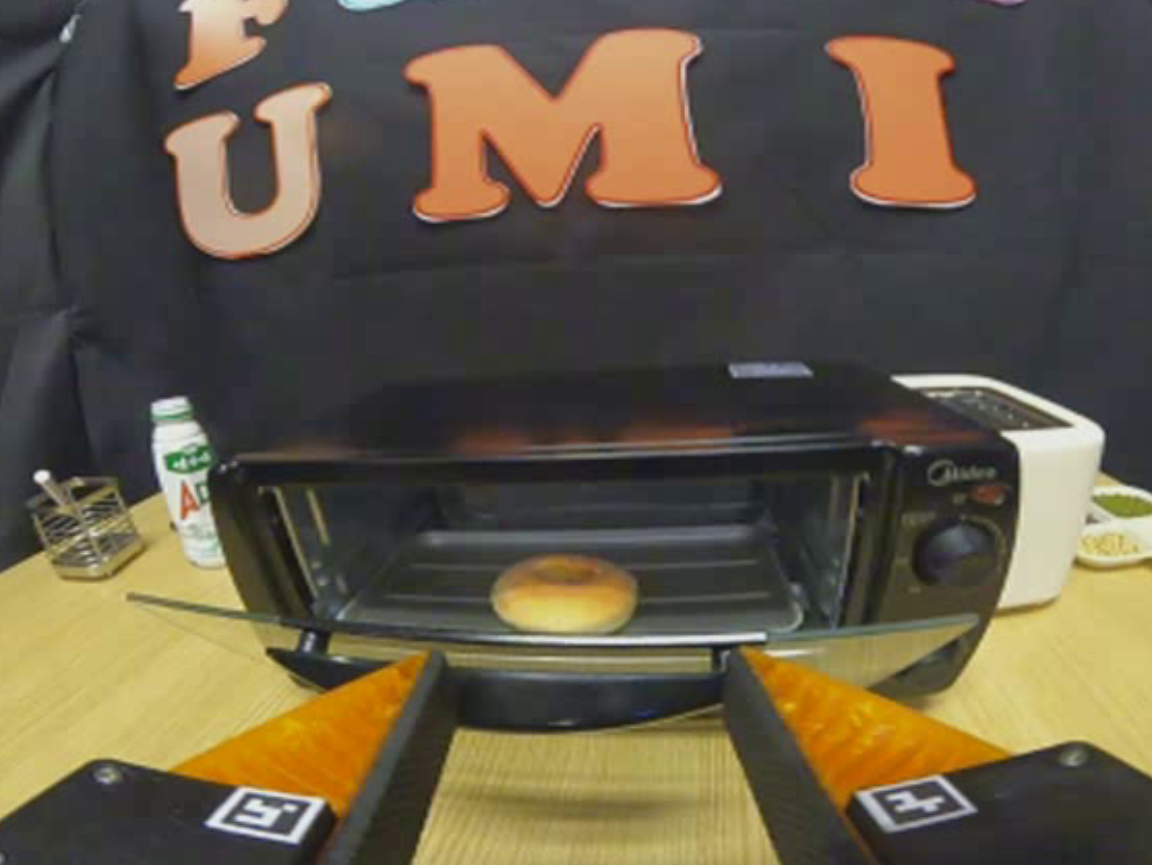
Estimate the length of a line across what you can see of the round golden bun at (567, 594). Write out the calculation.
Physical size ≈ 7.7 cm
Edges: (491, 594), (638, 594)
Apparent size = 638 − 491 = 147 px
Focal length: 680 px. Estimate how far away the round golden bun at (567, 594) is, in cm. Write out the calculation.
Distance = focal length × physical size / apparent size = 680 × 7.7 / 147 = 35.6 cm
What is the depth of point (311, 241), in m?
0.849
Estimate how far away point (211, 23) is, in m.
0.758
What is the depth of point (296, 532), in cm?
32.0
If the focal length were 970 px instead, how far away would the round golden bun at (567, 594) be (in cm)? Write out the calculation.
Distance = focal length × physical size / apparent size = 970 × 7.7 / 147 = 50.8 cm
